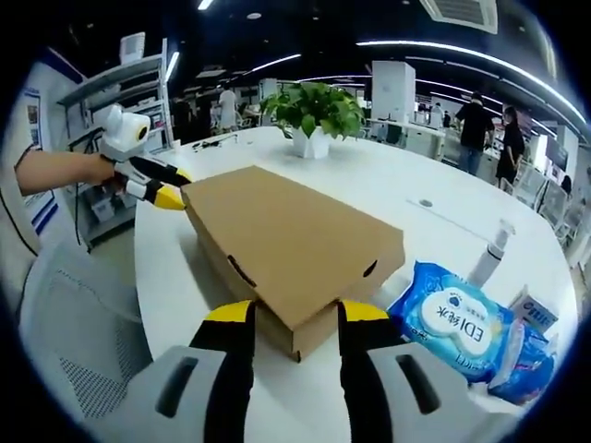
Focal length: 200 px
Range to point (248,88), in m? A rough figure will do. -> I'd estimate 5.18 m.
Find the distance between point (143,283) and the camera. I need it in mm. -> Its depth is about 230 mm.
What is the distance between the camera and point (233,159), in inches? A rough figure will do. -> Depth: 30 in.
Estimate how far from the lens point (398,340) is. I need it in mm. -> Depth: 62 mm.
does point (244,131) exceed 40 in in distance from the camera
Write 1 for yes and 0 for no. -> 1
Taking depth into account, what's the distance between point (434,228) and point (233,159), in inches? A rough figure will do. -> Around 30 in.
